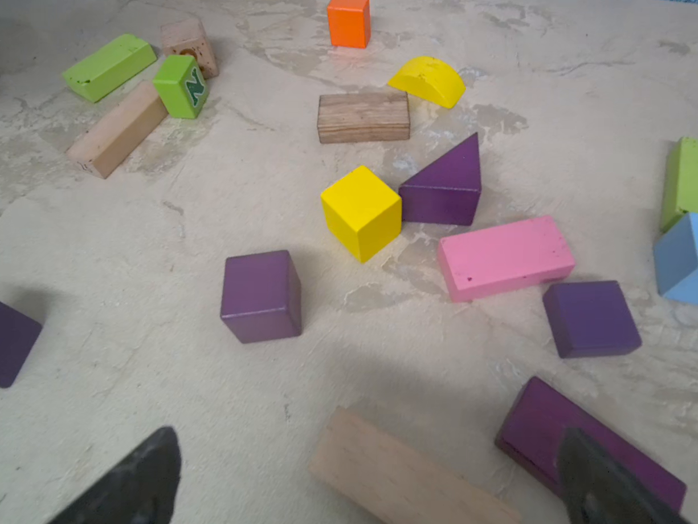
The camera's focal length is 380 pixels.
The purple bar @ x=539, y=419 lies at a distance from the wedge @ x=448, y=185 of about 0.105 m.
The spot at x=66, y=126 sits 0.286 m from the camera.
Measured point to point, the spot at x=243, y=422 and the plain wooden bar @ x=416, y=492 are 0.079 m apart.
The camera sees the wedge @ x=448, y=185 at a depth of 0.192 m.
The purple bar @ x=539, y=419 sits 0.151 m from the camera.
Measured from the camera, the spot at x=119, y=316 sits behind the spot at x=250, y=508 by 0.047 m.
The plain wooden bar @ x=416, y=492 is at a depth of 0.144 m.
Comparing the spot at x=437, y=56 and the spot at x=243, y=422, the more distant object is the spot at x=437, y=56.
